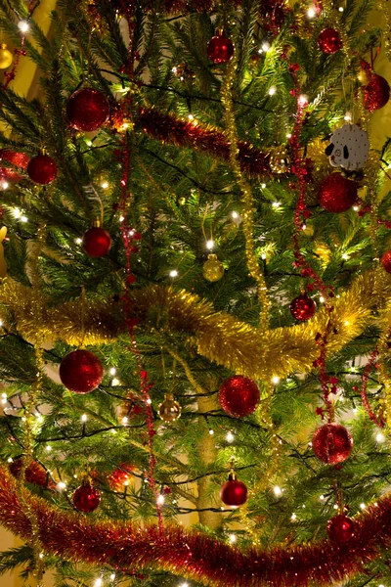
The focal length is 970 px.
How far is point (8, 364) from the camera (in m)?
1.50
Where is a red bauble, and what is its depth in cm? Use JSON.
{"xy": [81, 371], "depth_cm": 129.7}
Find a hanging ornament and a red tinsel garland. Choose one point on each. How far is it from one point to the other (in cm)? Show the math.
Hanging ornament: pixel (348, 148), depth ≈ 144.1 cm
Red tinsel garland: pixel (200, 139), depth ≈ 144.9 cm
Difference across the image ≈ 22.0 cm
Depth difference = 144.9 - 144.1 = 0.8 cm
Straight-line distance = √(difference across the image² + depth difference²) = √(22.0² + 0.8²) = 22.0 cm
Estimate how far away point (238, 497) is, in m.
1.39
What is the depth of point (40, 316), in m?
1.36
